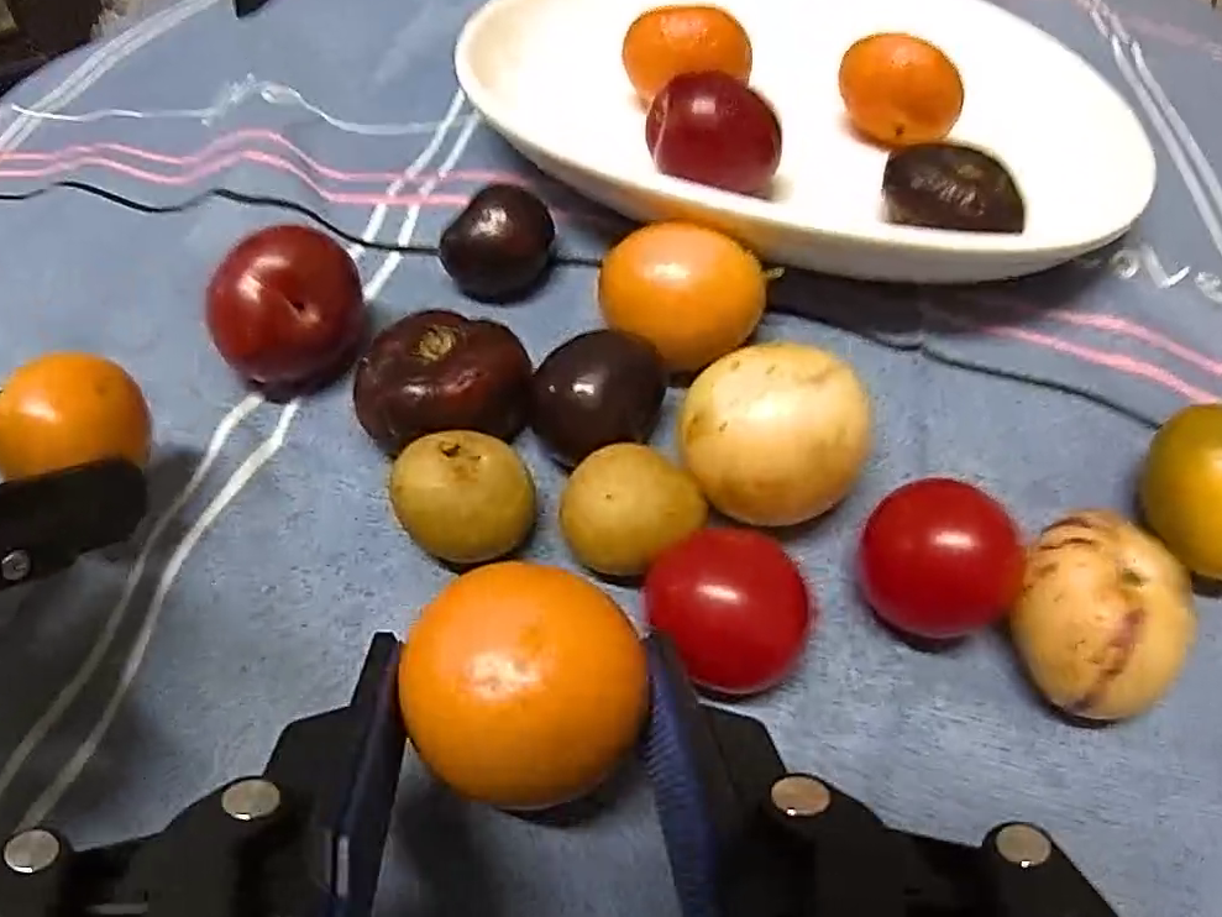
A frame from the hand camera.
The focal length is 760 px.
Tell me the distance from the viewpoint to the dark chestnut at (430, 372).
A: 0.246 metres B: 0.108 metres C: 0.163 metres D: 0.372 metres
C
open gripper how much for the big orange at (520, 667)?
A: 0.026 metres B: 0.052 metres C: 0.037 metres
C
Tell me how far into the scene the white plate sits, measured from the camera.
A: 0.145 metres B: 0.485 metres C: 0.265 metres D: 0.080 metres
C
